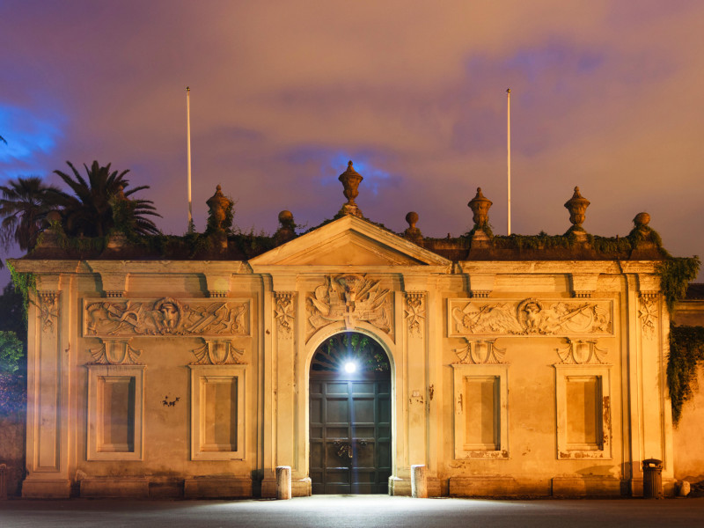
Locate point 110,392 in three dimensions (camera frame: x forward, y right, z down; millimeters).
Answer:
(13656, -5032, 2667)

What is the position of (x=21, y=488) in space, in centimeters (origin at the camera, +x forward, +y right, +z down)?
(1335, -673, 458)

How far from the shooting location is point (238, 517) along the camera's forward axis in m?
10.5

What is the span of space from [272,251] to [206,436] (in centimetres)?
409

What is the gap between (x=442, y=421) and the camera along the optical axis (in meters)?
13.6

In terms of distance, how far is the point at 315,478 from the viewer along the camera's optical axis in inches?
546

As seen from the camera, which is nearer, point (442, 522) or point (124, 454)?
point (442, 522)

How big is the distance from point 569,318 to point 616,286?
48.3 inches

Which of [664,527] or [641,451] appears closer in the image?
[664,527]

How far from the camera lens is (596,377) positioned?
45.2 feet

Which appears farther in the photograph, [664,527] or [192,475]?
[192,475]

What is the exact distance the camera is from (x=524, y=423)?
44.7 feet

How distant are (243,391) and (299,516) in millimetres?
3550

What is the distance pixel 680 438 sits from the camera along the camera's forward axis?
13.7 m

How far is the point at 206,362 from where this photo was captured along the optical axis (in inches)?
534

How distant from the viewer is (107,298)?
44.6 feet

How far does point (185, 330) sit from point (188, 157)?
4.10 meters

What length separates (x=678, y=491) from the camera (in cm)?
1340

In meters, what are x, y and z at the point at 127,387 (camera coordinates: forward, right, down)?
(13.65, -4.68, 2.57)

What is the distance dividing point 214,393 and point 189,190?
4.62 meters

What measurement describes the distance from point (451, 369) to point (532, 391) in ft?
5.73
